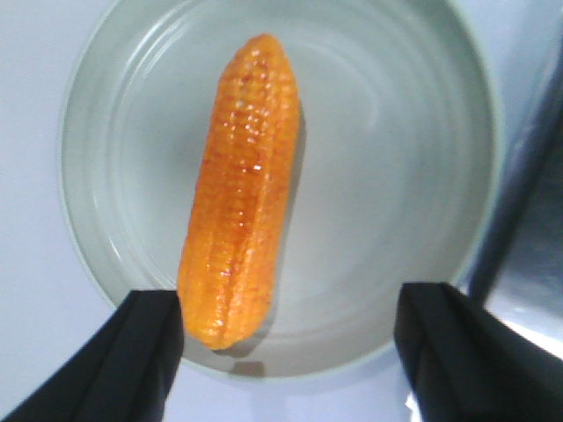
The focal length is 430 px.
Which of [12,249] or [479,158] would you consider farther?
[12,249]

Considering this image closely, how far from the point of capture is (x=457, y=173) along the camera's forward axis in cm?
18.2

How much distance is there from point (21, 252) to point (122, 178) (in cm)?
8.4

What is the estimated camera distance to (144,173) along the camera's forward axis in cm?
22.7

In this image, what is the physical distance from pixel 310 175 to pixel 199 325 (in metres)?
0.085

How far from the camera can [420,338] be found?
9.4 centimetres

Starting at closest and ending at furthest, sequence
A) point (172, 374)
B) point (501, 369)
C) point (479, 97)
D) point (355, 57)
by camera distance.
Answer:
point (501, 369)
point (172, 374)
point (479, 97)
point (355, 57)

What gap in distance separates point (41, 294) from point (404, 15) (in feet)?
0.794

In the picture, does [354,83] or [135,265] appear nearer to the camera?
[354,83]

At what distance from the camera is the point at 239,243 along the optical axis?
17.8cm

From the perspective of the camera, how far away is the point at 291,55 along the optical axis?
205 millimetres

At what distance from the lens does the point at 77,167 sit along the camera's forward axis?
0.711 feet

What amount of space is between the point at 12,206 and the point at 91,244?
7.4 centimetres

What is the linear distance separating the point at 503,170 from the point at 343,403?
0.135 meters

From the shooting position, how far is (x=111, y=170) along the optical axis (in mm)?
226

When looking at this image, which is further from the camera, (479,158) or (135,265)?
(135,265)

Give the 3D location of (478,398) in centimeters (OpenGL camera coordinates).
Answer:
(3.4, -3.3, -7.4)

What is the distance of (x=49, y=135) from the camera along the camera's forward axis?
0.806 feet

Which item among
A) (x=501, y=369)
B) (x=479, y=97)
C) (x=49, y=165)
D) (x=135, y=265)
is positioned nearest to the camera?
(x=501, y=369)

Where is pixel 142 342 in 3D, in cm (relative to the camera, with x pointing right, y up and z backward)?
(-2.7, -2.8, -8.8)

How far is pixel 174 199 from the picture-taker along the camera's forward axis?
22.5cm

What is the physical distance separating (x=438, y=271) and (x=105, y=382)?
142 mm

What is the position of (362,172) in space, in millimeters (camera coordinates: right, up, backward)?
(39, 13, -202)
